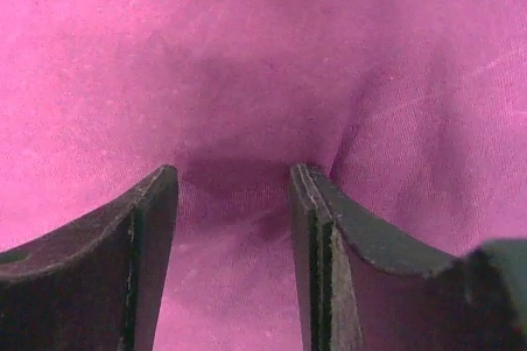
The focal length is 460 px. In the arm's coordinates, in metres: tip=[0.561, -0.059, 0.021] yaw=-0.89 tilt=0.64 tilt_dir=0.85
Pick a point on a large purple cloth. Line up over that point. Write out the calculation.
Large purple cloth: at (88, 34)
Going straight down, the gripper lands at: (235, 169)
Error right in the picture ~ -0.047 m
Error up in the picture ~ 0.043 m
Picture right, in the arm's axes = (cos(yaw), sin(yaw)) = (cos(-0.89), sin(-0.89)) = (0.629, -0.777)
Picture up, in the arm's axes = (-sin(yaw), cos(yaw)) = (0.777, 0.629)
Move = error right * picture right + error up * picture up = -0.047 * (0.629, -0.777) + 0.043 * (0.777, 0.629) = (0.004, 0.064) m
Goal = tip + move = (0.561, -0.059) + (0.004, 0.064) = (0.565, 0.005) m
Length of the move = sqrt(0.004**2 + 0.064**2) = 0.064 m
Lined up already (within 0.02 m)? 0.064 >= 0.02, so no
